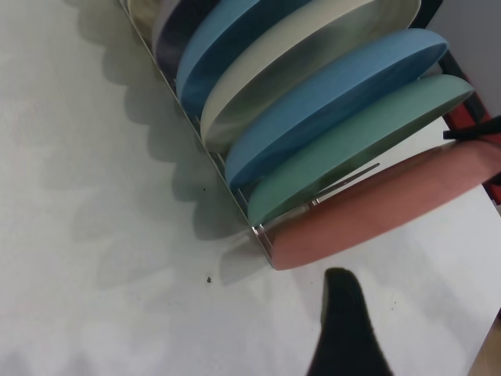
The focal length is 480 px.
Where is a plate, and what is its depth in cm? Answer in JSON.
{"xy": [394, 60], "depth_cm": 28.8}
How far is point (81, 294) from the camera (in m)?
0.323
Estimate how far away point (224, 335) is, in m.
0.378
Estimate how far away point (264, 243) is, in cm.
42.9
